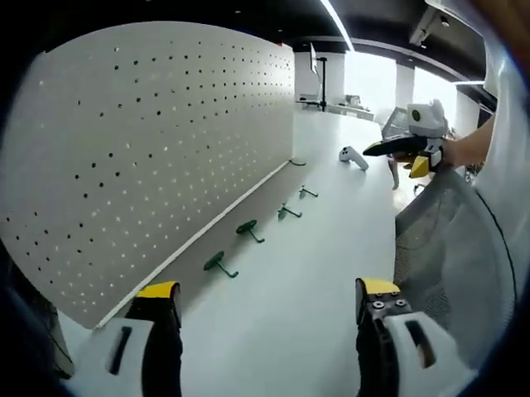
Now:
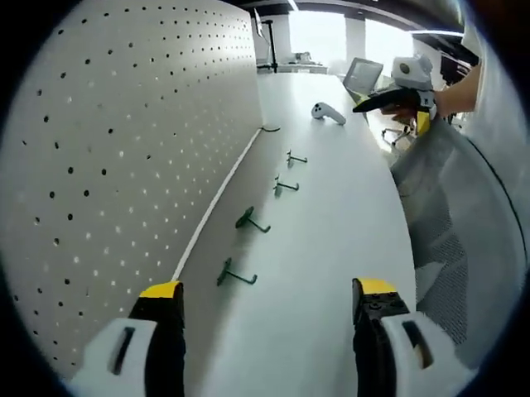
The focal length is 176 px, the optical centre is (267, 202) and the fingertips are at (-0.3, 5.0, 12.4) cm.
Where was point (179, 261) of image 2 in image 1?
[174, 251]
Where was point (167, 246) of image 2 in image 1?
[166, 237]
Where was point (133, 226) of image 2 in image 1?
[143, 211]
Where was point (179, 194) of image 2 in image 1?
[188, 201]
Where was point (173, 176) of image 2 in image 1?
[187, 185]
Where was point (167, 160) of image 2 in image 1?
[185, 171]
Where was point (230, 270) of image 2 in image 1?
[220, 262]
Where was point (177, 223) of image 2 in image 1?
[180, 222]
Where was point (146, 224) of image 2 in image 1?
[154, 213]
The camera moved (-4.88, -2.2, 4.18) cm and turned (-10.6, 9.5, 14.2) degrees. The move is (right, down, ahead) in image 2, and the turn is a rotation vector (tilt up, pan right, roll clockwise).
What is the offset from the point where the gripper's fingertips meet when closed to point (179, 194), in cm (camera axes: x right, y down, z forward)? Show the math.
Match in image 1: (188, 201)
Lens distortion: too large to triangulate
Estimated depth ≈ 21.5 cm
Right of the camera ≈ -11.8 cm
Down from the camera ≈ -1.0 cm
Offset = (right, down, depth) − fingertips = (-11.8, -1.0, 21.5) − (-0.3, 5.0, 12.4) = (-11.5, -6.0, 9.1) cm
Is that point where the fingertips would close? no
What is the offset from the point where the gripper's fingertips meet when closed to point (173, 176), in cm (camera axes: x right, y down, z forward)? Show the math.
Match in image 1: (187, 185)
Lens distortion: too large to triangulate
Estimated depth ≈ 19.9 cm
Right of the camera ≈ -11.9 cm
Down from the camera ≈ -3.2 cm
Offset = (right, down, depth) − fingertips = (-11.9, -3.2, 19.9) − (-0.3, 5.0, 12.4) = (-11.6, -8.2, 7.5) cm
Is that point where the fingertips would close? no
